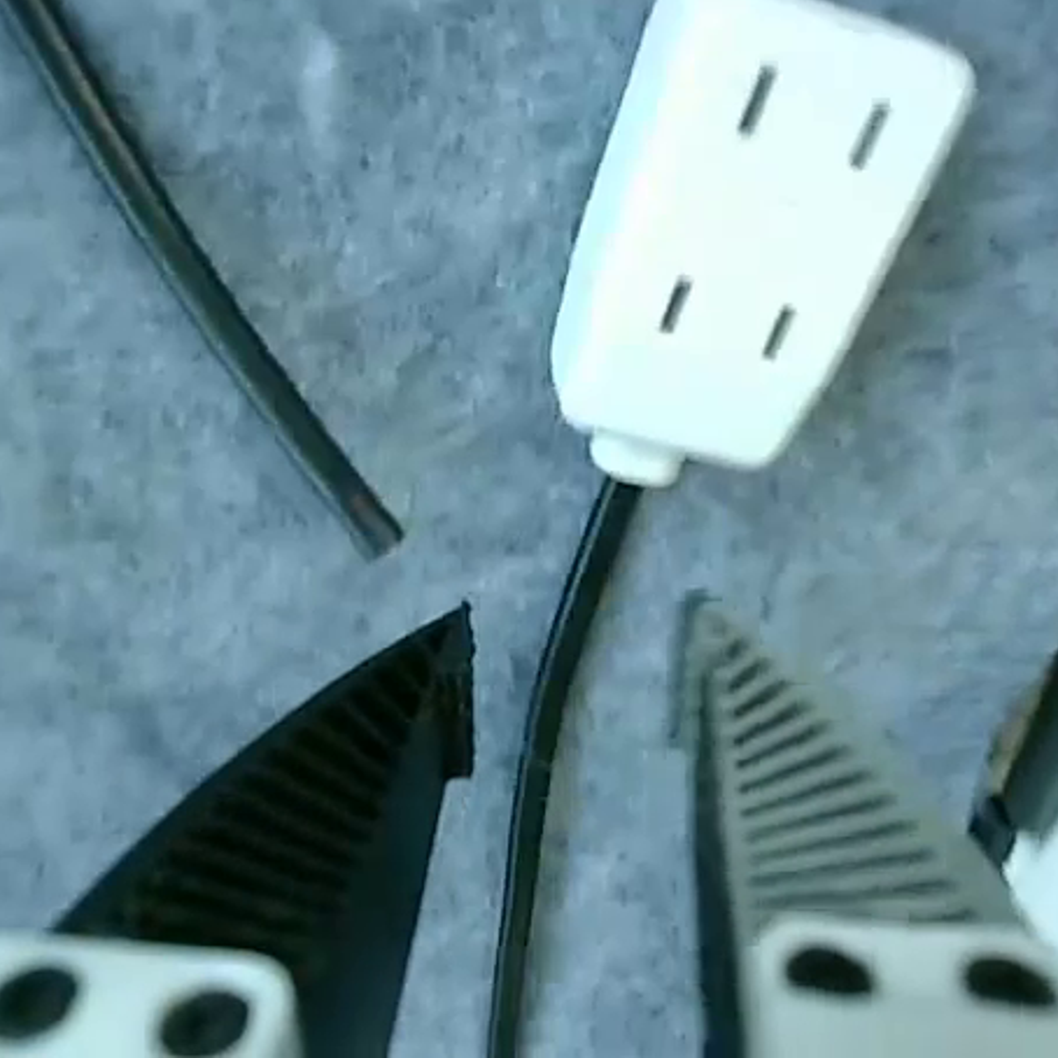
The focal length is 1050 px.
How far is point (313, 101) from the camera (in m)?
0.112
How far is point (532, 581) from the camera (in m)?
0.144
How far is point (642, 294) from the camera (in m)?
0.105
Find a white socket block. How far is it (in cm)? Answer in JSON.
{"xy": [758, 220], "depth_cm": 10.1}
